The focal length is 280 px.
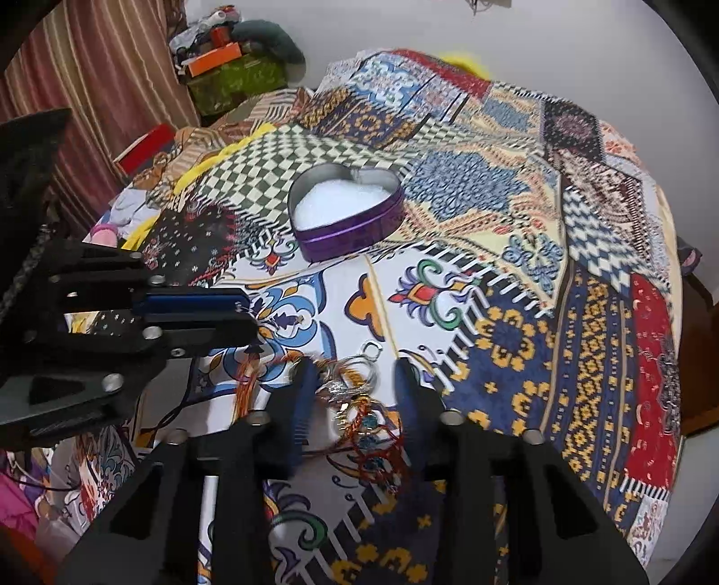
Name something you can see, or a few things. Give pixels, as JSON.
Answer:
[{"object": "striped curtain", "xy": [68, 90]}]

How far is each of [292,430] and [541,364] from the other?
0.470ft

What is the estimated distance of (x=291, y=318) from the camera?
154mm

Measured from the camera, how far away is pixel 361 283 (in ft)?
0.541

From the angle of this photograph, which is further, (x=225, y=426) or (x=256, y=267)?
(x=256, y=267)

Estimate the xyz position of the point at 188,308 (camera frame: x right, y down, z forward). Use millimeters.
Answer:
(-74, 5, 112)

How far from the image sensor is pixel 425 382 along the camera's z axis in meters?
0.126

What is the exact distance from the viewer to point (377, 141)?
36.4 centimetres

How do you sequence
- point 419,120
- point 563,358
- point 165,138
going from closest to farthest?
1. point 563,358
2. point 419,120
3. point 165,138

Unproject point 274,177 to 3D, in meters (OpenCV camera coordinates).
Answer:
(-0.088, -0.141, 0.296)

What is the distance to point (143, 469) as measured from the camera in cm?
4.7

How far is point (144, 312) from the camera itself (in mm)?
101

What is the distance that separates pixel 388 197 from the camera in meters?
0.201

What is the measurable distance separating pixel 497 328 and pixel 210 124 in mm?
1917

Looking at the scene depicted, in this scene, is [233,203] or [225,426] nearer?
[225,426]

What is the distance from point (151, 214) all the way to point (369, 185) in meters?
0.638

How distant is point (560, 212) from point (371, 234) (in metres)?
0.205

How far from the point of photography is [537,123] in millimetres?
407
